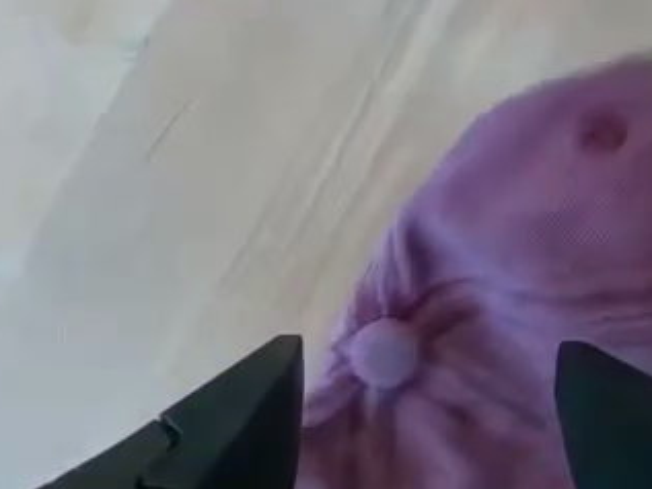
1. Is distance camera to point (513, 85) smaller than 10 cm?
A: No
B: Yes
A
2. Give the depth of point (550, 35) relative to the camera.
A: 34 cm
B: 18 cm
B
3. is point (270, 210) further away than 40 cm from cam
A: No
B: Yes
A
4. How far from the camera would you say point (225, 66) is?
A: 131 cm
B: 18 cm
C: 34 cm
D: 67 cm
B
5. whether point (99, 101) is farther from the viewer than point (624, 204)
A: No
B: Yes
B
6. What's the length of the vector from point (99, 101) to point (469, 74)?
A: 21 cm
B: 10 cm
B
